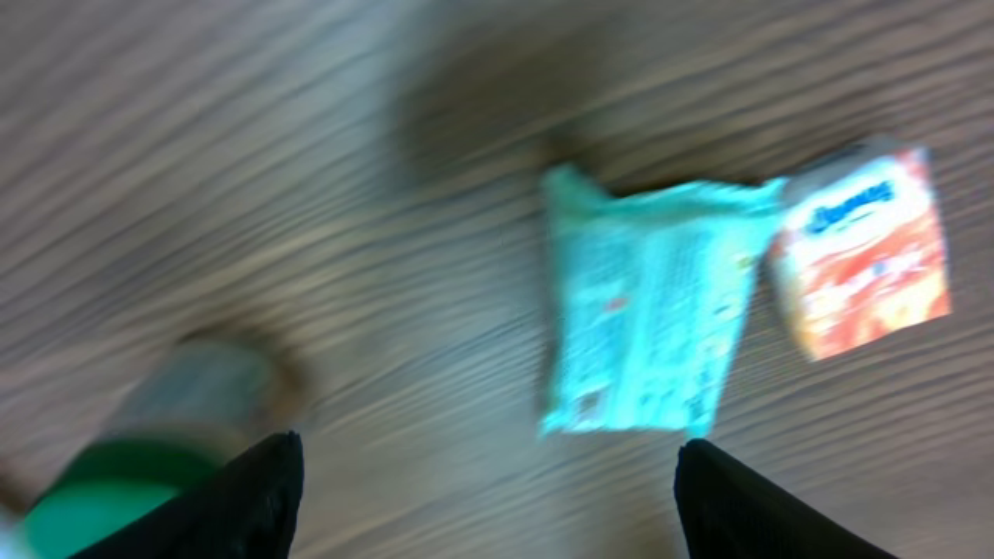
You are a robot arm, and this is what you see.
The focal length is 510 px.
the packet near <858, 255> relative offset (hand frame) (centimeters; positive means right and up and forward) = [13, 1, 9]
